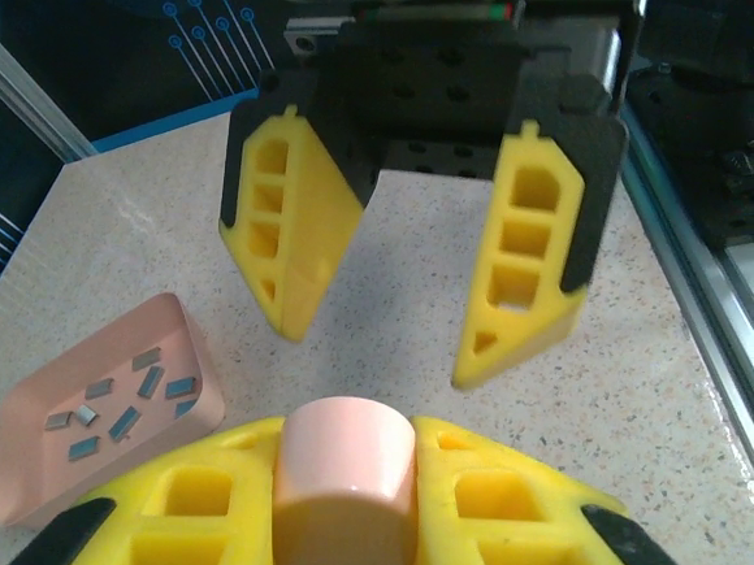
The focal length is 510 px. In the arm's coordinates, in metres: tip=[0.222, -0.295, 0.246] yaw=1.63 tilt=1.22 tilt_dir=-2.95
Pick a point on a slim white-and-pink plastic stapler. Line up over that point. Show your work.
Slim white-and-pink plastic stapler: pixel (347, 466)
Where the gripper would land: (344, 450)
Offset right in the picture ≈ 0.009 m
Offset up in the picture ≈ -0.012 m
Picture right, in the arm's axes = (cos(yaw), sin(yaw)) = (cos(1.63), sin(1.63)) = (-0.059, 0.998)
Picture up, in the arm's axes = (-sin(yaw), cos(yaw)) = (-0.998, -0.059)
Move = offset right × picture right + offset up × picture up = 0.009 × (-0.059, 0.998) + (-0.012) × (-0.998, -0.059) = (0.011, 0.010) m
Target = tip + move = (0.222, -0.295) + (0.011, 0.010) = (0.233, -0.285) m
Length of the move = √(0.011² + 0.010²) = 0.015 m
Lined up already (within 0.02 m)? 0.015 < 0.02, so yes
